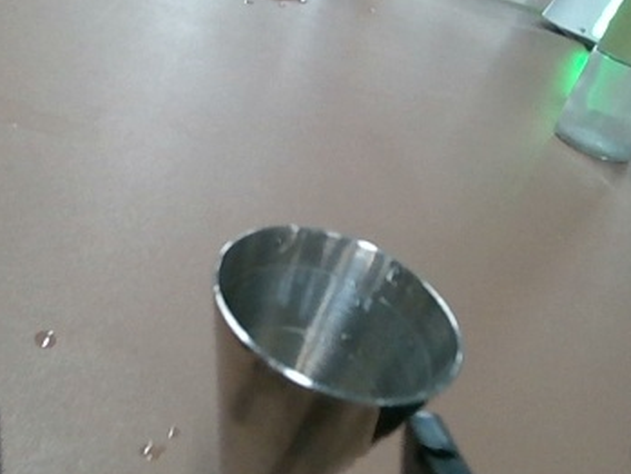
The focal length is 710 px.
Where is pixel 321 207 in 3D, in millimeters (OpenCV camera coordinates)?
(3, -18, 416)

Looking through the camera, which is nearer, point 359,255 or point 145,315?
point 359,255

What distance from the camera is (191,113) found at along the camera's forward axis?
1.539ft

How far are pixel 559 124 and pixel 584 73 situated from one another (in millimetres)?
51

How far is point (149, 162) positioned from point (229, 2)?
39.1cm

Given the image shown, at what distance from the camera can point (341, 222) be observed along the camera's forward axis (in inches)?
16.08

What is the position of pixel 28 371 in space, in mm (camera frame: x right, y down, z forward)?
(-103, 48, 246)

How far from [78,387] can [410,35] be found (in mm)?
690

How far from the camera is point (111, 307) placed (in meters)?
0.287

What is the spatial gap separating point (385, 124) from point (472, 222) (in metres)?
0.138

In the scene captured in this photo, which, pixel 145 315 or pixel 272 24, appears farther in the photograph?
pixel 272 24

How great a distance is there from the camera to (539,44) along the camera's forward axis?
1019 millimetres

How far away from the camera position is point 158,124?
0.441 meters

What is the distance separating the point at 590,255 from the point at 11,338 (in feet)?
1.203

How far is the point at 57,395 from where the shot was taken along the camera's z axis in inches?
9.53

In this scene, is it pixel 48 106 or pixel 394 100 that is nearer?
pixel 48 106

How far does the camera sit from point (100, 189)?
14.05 inches

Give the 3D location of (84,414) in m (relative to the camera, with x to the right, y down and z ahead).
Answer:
(-0.080, 0.061, 0.240)

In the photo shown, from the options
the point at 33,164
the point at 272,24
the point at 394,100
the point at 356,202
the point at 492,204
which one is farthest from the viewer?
the point at 272,24

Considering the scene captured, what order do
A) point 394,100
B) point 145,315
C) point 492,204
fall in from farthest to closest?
point 394,100
point 492,204
point 145,315

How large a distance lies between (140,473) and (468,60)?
0.693m

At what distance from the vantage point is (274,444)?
0.424 ft

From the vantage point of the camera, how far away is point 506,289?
40.4 centimetres
